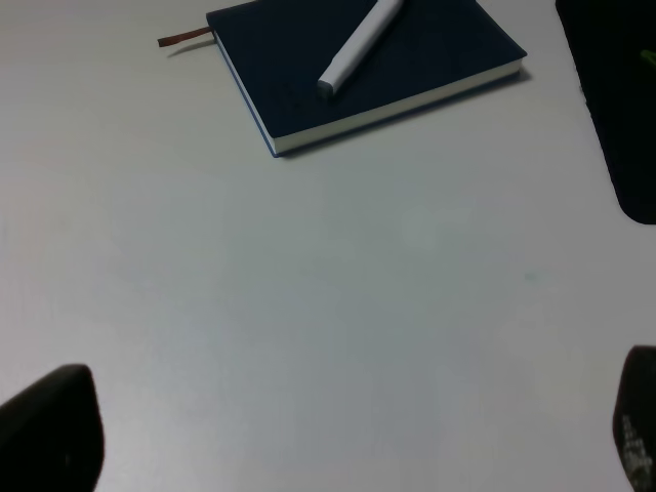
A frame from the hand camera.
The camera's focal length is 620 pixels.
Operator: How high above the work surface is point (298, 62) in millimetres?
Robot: 17 mm
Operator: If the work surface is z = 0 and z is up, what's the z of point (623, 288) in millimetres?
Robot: 0 mm
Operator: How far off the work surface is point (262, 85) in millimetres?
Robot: 18 mm
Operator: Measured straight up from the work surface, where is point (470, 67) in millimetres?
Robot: 17 mm
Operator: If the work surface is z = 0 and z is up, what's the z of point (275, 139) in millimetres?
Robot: 19 mm
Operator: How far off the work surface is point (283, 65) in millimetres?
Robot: 17 mm
